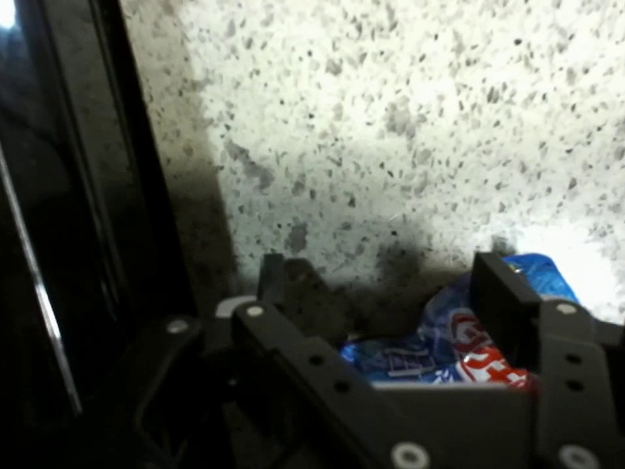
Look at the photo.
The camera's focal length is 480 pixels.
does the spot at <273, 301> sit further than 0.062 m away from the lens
yep
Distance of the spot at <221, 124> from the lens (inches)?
6.7 in
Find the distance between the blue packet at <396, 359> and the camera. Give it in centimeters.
17.5 cm
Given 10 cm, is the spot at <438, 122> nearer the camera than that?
nope
